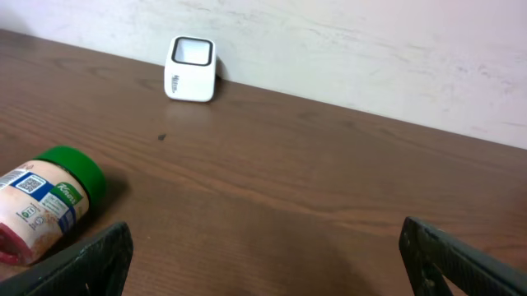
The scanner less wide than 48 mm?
nope
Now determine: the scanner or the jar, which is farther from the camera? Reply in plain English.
Of the pair the scanner and the jar, the one farther out is the scanner.
